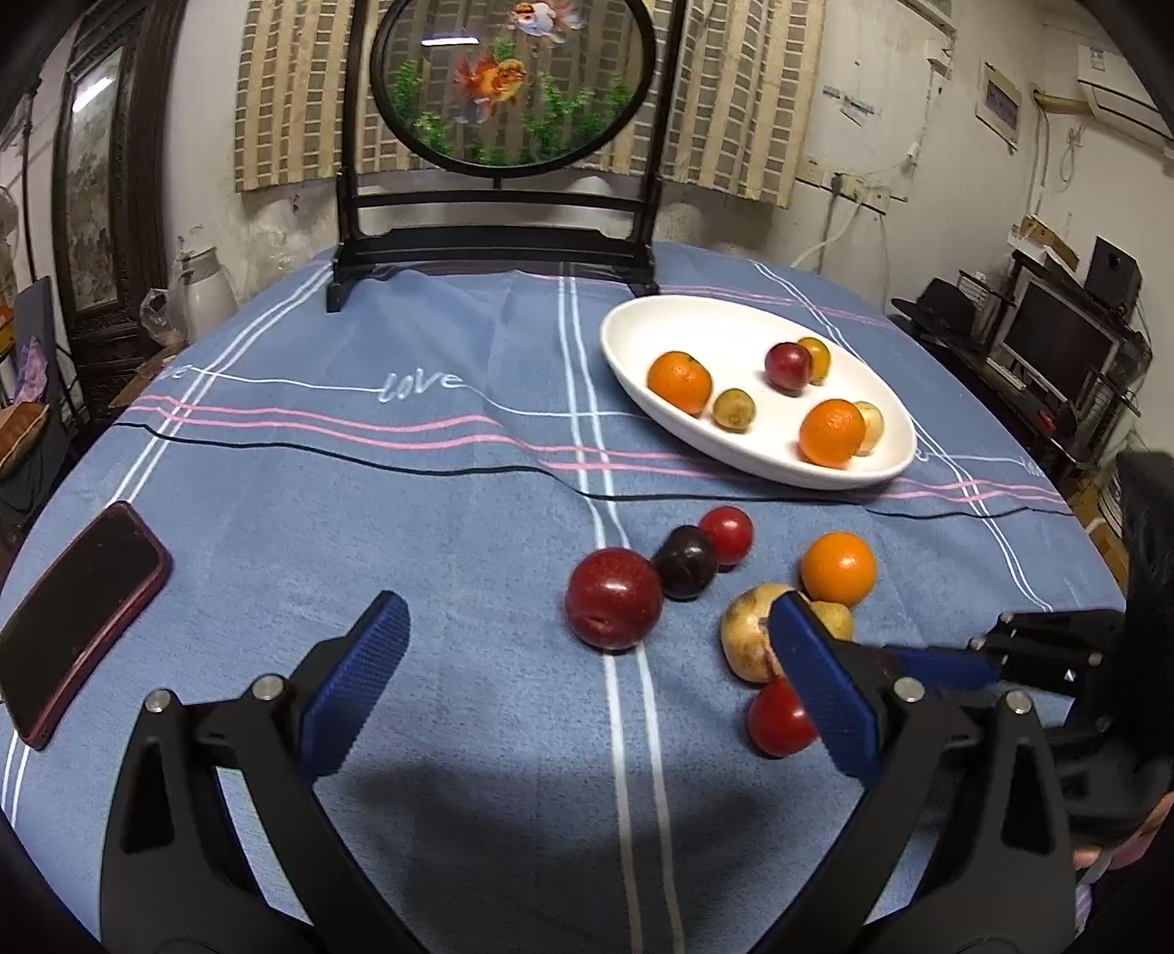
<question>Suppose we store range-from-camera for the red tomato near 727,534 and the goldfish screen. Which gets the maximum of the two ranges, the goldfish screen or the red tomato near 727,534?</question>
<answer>The goldfish screen.</answer>
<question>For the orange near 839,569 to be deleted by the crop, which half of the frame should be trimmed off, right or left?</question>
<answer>Right.</answer>
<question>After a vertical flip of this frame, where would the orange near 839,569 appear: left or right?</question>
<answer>Right.</answer>
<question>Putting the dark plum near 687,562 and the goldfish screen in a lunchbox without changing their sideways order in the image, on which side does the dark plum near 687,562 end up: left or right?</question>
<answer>Right.</answer>
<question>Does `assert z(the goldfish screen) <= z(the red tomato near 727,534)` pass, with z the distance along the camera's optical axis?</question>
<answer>No.</answer>
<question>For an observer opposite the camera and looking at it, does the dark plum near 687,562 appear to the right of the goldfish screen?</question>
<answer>No.</answer>
